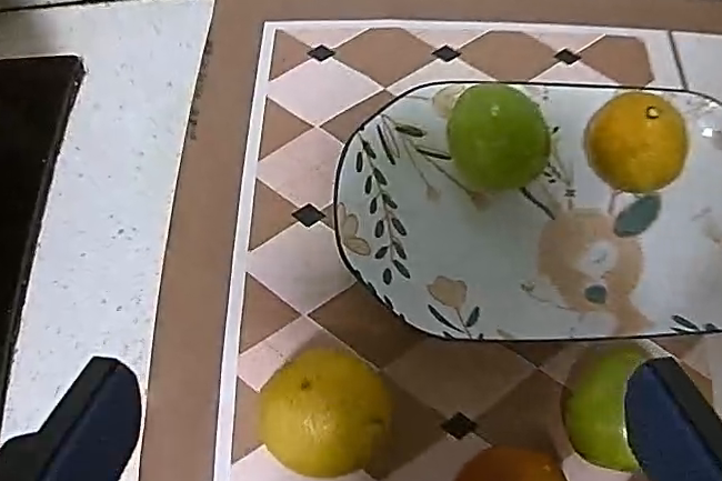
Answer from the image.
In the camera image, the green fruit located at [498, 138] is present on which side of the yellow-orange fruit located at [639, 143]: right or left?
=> Left
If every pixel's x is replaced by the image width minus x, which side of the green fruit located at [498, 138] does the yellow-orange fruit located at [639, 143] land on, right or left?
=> Left
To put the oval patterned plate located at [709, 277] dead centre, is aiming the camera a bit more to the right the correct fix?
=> Yes
